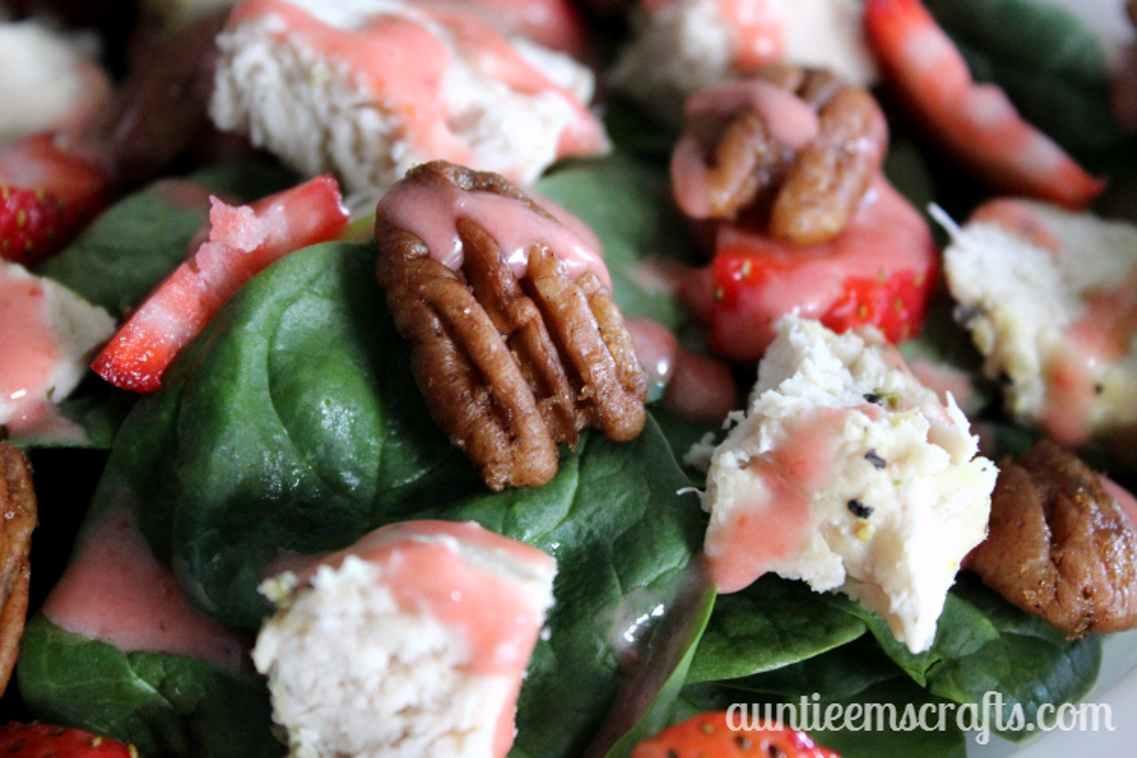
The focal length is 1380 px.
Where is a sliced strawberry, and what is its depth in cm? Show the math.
Pixel: (217, 276)
Edges: (102, 376), (332, 179)
Apparent size = √((332 − 102)² + (376 − 179)²) = 303 px
Real size ≈ 2.8 cm
Distance from the camera = focal length × real size / apparent size = 1380 × 2.8 / 303 = 12.8 cm
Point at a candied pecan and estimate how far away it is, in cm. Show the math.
Pixel: (510, 340)
Edges: (397, 188), (576, 440)
Apparent size = √((576 − 397)² + (440 − 188)²) = 309 px
Real size ≈ 2.7 cm
Distance from the camera = focal length × real size / apparent size = 1380 × 2.7 / 309 = 12.1 cm
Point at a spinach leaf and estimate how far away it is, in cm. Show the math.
Pixel: (285, 431)
Edges: (179, 573), (373, 246)
Apparent size = √((373 − 179)² + (573 − 246)²) = 380 px
Real size ≈ 3.4 cm
Distance from the camera = focal length × real size / apparent size = 1380 × 3.4 / 380 = 12.3 cm
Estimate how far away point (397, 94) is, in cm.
14.5
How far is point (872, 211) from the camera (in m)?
0.156
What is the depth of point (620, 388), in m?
0.125
